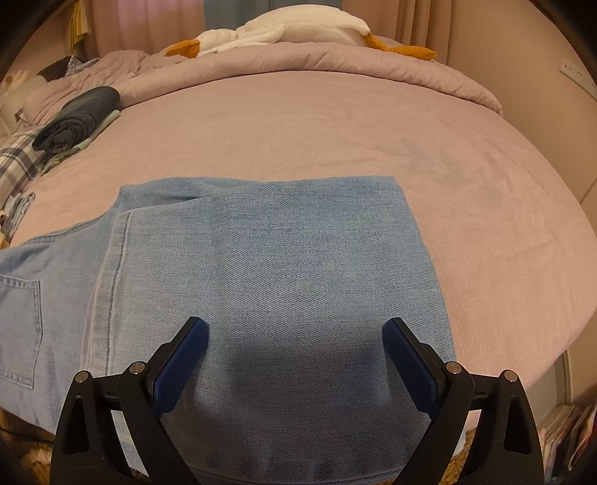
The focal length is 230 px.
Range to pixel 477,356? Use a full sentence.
Pixel 477,356 is at a depth of 9.5 centimetres.
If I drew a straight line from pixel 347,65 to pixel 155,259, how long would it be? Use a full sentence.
Measured point to point, pixel 347,65 and pixel 155,259 are 59.4 centimetres apart.
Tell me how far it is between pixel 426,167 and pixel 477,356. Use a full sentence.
The distance from pixel 426,167 to pixel 477,356 is 18.2 centimetres.
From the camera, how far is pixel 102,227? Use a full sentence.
Seen from the camera, pixel 102,227 lies at a depth of 14.5 centimetres.
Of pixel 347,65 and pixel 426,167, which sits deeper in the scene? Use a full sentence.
Ranking pixel 347,65 and pixel 426,167 by depth, the farther comes out as pixel 347,65.
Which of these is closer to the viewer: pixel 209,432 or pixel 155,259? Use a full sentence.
Between pixel 209,432 and pixel 155,259, the one that comes first in depth is pixel 209,432.
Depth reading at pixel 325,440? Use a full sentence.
Seen from the camera, pixel 325,440 lies at a depth of 7.8 centimetres.
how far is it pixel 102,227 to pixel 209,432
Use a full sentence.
The estimated distance from pixel 209,432 to pixel 102,227 is 18.0 centimetres.
